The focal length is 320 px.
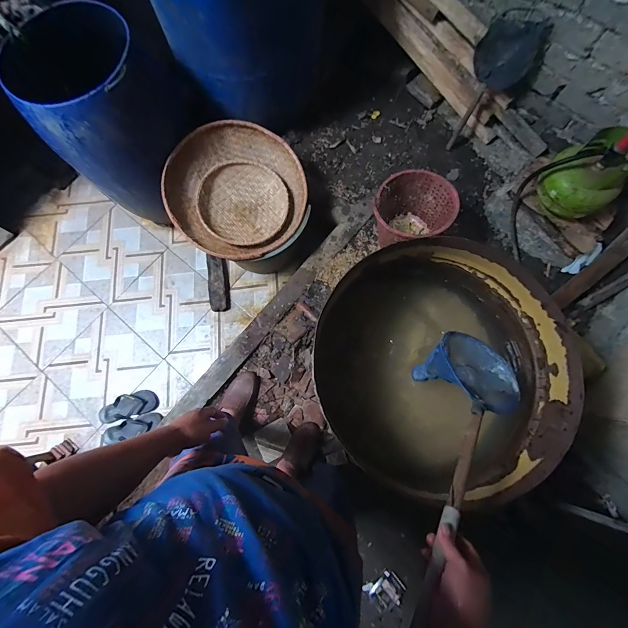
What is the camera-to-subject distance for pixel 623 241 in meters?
1.347

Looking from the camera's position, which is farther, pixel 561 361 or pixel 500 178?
pixel 500 178

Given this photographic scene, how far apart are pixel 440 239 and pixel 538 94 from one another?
3.321 feet

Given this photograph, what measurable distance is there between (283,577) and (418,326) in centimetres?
78.3

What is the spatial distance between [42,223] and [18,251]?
0.182 m

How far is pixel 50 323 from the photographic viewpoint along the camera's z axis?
5.118ft

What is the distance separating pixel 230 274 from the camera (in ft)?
5.116

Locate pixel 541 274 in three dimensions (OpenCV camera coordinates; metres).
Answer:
(0.951, -0.167, 1.355)

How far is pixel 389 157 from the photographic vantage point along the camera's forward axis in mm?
1519

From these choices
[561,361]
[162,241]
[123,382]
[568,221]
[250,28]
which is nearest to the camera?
[561,361]

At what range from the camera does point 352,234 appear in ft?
4.703

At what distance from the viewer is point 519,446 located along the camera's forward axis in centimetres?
77.1

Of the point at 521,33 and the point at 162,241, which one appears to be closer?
the point at 521,33

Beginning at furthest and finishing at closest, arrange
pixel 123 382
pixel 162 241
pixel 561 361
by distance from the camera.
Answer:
1. pixel 162 241
2. pixel 123 382
3. pixel 561 361

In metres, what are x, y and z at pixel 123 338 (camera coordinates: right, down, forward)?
(-0.909, 0.119, 1.543)

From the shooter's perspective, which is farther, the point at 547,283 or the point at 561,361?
the point at 547,283

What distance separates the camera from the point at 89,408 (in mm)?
1447

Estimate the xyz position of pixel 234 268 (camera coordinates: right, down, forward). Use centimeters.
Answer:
(-38.5, -22.2, 156.2)

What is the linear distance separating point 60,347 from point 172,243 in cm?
71.3

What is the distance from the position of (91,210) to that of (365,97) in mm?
1525

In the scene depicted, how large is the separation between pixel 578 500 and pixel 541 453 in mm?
806

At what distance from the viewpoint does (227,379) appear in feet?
4.347

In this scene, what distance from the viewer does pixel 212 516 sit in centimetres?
31.6
